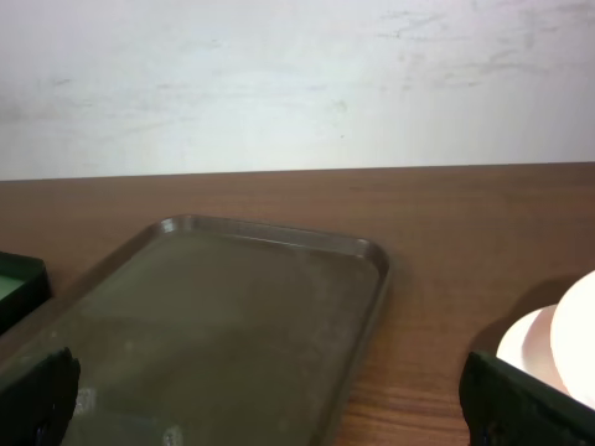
The picture puts point column 347, row 24 at a depth of 534 mm.
Point column 408, row 134 lies at a distance from point column 522, row 307 of about 321 mm.
Of point column 60, row 410 and point column 408, row 134, the one with the larger depth is point column 408, row 134.
In the real scene, point column 216, row 389 and point column 347, row 24 are separated by 473 mm, point to point.
Straight-line distance, point column 296, row 413 to point column 288, row 218: 275 mm.
The camera sees point column 216, row 389 at a depth of 291 mm.
